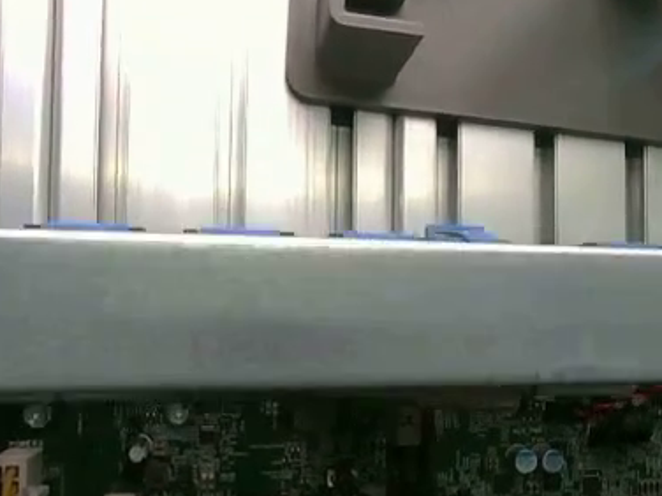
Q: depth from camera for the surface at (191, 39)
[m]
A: 0.255
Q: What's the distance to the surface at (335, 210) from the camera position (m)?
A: 0.255
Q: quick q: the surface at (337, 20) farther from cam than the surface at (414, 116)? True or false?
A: false
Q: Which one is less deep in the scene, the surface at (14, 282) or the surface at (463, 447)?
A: surface at (14, 282)
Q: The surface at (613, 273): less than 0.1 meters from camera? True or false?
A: true
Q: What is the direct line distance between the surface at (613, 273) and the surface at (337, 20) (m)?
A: 0.159
